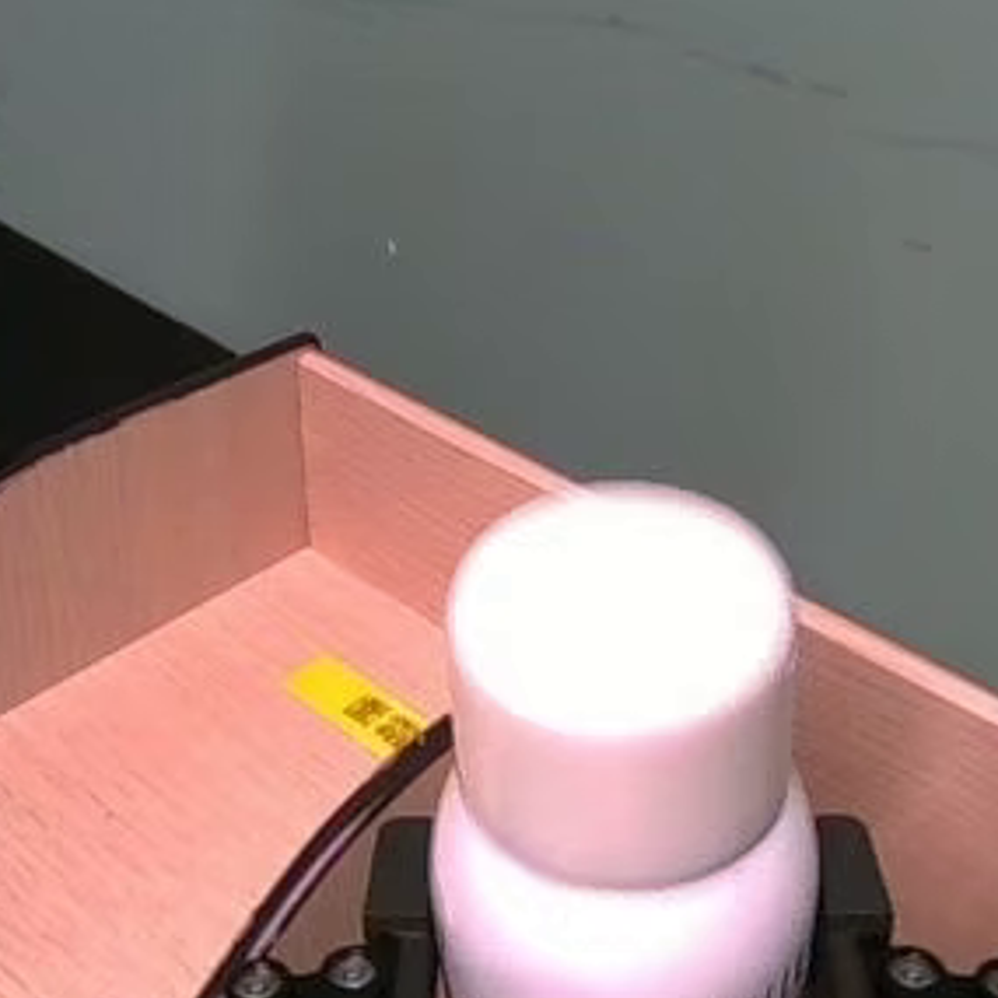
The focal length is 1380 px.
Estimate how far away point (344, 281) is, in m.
0.535
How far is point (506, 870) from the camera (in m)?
0.134
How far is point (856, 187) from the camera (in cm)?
36.7
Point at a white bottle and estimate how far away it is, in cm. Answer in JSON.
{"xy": [625, 835], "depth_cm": 12.3}
